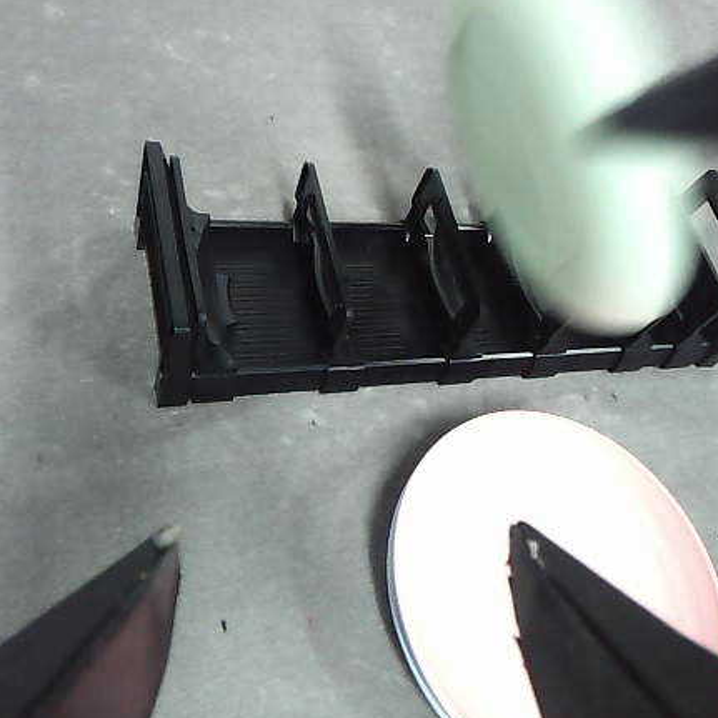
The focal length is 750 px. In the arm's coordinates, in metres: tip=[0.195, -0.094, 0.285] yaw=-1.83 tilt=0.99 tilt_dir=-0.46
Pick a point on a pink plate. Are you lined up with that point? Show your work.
Pink plate: at (508, 467)
Spot straight below the gripper: below the image
Offset right in the image ≈ 0.169 m
Offset up in the image ≈ 0.155 m
Image right, in the arm's axes = (cos(yaw), sin(yaw)) = (cos(-1.83), sin(-1.83)) = (-0.256, -0.967)
Image up, in the arm's axes = (-sin(yaw), cos(yaw)) = (0.967, -0.256)
Move = offset right * image right + offset up * image up = 0.169 * (-0.256, -0.967) + 0.155 * (0.967, -0.256) = (0.107, -0.203) m
Target = tip + move = (0.195, -0.094) + (0.107, -0.203) = (0.302, -0.297) m
Distance to move = sqrt(0.107^2 + (-0.203)^2) = 0.229 m
Lined up (within 0.02 m)? 0.229 >= 0.02, so no
